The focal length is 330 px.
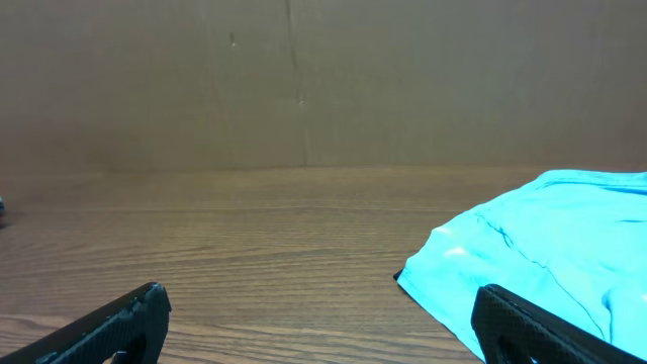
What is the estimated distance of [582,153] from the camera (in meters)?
0.58

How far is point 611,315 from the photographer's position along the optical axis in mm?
267

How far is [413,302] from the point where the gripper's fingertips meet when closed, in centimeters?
26.0

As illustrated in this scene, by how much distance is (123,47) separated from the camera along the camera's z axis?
570 millimetres

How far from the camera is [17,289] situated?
0.38m

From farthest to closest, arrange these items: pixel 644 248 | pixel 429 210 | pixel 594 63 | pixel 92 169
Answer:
pixel 92 169 → pixel 594 63 → pixel 429 210 → pixel 644 248

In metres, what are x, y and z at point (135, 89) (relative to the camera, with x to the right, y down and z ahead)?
(-0.342, -0.169, 0.604)

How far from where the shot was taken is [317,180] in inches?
23.00

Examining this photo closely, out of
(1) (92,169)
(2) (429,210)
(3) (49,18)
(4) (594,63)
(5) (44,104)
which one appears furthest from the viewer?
(1) (92,169)

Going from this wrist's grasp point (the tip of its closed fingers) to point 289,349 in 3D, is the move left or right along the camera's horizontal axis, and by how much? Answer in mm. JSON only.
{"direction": "left", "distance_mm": 27}

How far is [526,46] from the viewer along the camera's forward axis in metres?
0.51

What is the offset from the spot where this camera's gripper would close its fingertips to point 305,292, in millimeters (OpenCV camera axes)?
(-15, 83, 250)

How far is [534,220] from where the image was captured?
0.39m

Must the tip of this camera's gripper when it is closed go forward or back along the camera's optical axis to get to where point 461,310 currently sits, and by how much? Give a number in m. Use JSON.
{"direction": "forward", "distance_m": 0.207}

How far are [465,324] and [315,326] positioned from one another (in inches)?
5.29

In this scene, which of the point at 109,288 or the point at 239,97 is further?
the point at 239,97

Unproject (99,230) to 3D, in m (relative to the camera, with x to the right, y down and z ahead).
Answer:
(-0.330, 0.074, 0.486)

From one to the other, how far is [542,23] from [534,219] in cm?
31.2

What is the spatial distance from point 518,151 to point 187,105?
61.0 centimetres

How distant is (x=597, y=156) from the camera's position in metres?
0.58

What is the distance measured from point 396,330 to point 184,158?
0.54 m

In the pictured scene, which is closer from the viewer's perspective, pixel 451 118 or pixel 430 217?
pixel 430 217

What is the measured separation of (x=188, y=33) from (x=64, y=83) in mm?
278

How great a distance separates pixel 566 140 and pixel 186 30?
681 mm

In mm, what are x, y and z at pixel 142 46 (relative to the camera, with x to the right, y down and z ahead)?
(-311, -234, 566)

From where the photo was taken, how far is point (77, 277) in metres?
0.39

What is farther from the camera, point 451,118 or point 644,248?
point 451,118
